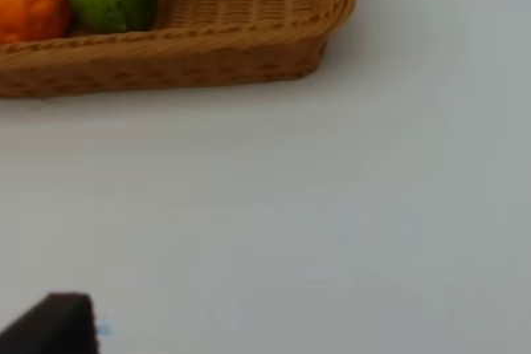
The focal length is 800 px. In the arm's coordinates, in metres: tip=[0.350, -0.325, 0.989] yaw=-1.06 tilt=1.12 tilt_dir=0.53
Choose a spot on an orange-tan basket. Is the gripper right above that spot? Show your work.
Orange-tan basket: at (246, 44)
Spot straight below the gripper: below the picture
Offset right in the picture ≈ -0.067 m
Offset up in the picture ≈ 0.300 m
Picture right, in the arm's axes = (cos(yaw), sin(yaw)) = (cos(-1.06), sin(-1.06)) = (0.489, -0.872)
Picture up, in the arm's axes = (-sin(yaw), cos(yaw)) = (0.872, 0.489)
Move = offset right * picture right + offset up * picture up = -0.067 * (0.489, -0.872) + 0.300 * (0.872, 0.489) = (0.229, 0.205) m
New position = tip + move = (0.350, -0.325) + (0.229, 0.205) = (0.579, -0.120) m
Distance to move = sqrt(0.229^2 + 0.205^2) = 0.307 m
Lined up (within 0.02 m)? 0.307 >= 0.02, so no
